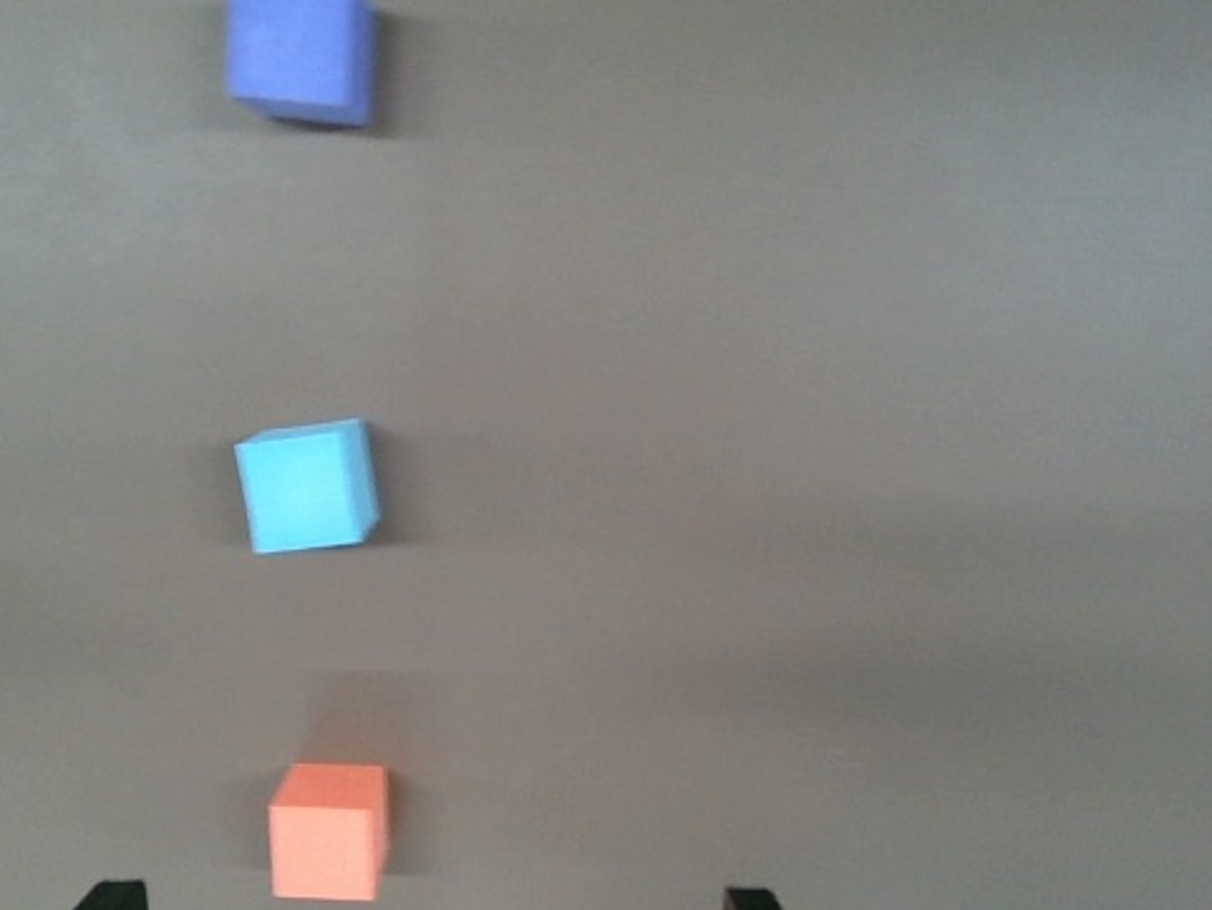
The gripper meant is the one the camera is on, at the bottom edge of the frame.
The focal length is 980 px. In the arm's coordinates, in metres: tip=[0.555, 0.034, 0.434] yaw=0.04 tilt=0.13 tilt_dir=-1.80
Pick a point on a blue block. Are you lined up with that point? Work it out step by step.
Blue block: at (298, 64)
Going straight down, the gripper lands at: (509, 482)
Gap right in the picture ≈ -0.099 m
Gap up in the picture ≈ 0.218 m
Picture right, in the arm's axes = (cos(yaw), sin(yaw)) = (cos(0.04), sin(0.04)) = (0.999, 0.040)
Picture up, in the arm's axes = (-sin(yaw), cos(yaw)) = (-0.040, 0.999)
Move = gap right * picture right + gap up * picture up = -0.099 * (0.999, 0.040) + 0.218 * (-0.040, 0.999) = (-0.108, 0.214) m
Target = tip + move = (0.555, 0.034) + (-0.108, 0.214) = (0.447, 0.248) m
Length of the move = sqrt((-0.108)^2 + 0.214^2) = 0.240 m
Lined up (within 0.02 m)? 0.240 >= 0.02, so no
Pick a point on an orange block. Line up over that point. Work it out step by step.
Orange block: at (328, 812)
Going straight down, the gripper lands at: (509, 482)
Gap right in the picture ≈ -0.109 m
Gap up in the picture ≈ -0.190 m
Picture right, in the arm's axes = (cos(yaw), sin(yaw)) = (cos(0.04), sin(0.04)) = (0.999, 0.040)
Picture up, in the arm's axes = (-sin(yaw), cos(yaw)) = (-0.040, 0.999)
Move = gap right * picture right + gap up * picture up = -0.109 * (0.999, 0.040) + (-0.190) * (-0.040, 0.999) = (-0.101, -0.194) m
Target = tip + move = (0.555, 0.034) + (-0.101, -0.194) = (0.454, -0.160) m
Length of the move = sqrt((-0.101)^2 + (-0.194)^2) = 0.219 m
Lined up already (within 0.02 m)? 0.219 >= 0.02, so no
